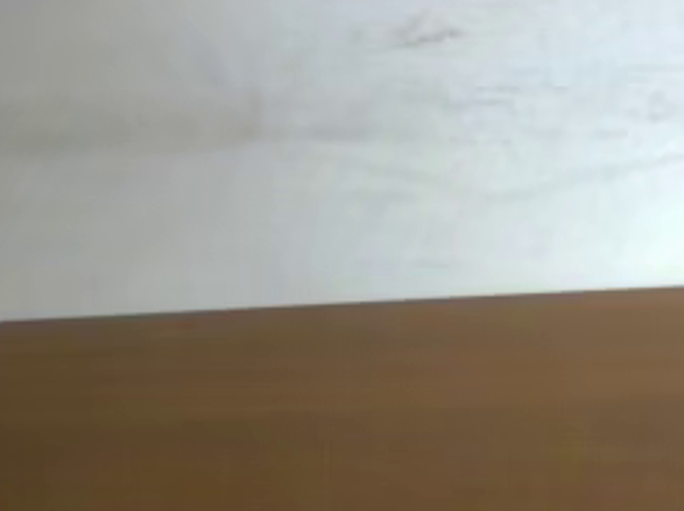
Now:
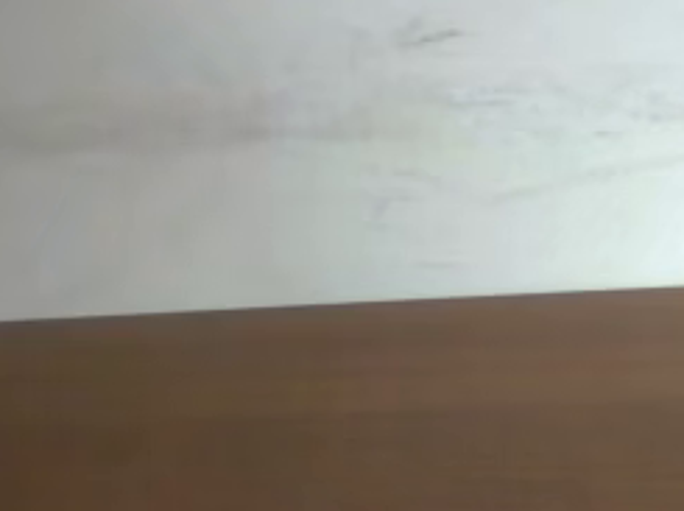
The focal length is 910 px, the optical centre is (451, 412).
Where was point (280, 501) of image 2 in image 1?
[279, 501]
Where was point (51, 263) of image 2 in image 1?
[50, 264]
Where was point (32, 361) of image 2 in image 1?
[30, 362]
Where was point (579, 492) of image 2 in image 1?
[578, 492]
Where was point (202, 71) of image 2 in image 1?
[201, 71]
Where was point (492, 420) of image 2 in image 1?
[491, 420]
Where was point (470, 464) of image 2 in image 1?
[469, 464]
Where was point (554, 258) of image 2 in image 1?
[553, 258]
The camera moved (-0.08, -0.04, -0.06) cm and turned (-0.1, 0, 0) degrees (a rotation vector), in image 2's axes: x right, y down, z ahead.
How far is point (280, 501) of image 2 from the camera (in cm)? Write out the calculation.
Match in image 1: (279, 501)
Lens distortion: small
With the camera's turn undone = (279, 501) rotated by (0.1, 0, 0) degrees = (279, 499)
Disparity in y = 499 − 501 = -2 px, too small to triangulate
Estimated depth ≈ 43.0 cm
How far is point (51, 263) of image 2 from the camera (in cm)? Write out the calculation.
Match in image 1: (50, 264)
Lens distortion: small
With the camera's turn undone = (50, 264) rotated by (0.1, 0, 0) degrees = (50, 262)
Disparity in x = 50 − 51 = -1 px, too small to triangulate
Estimated depth ≈ 62.7 cm
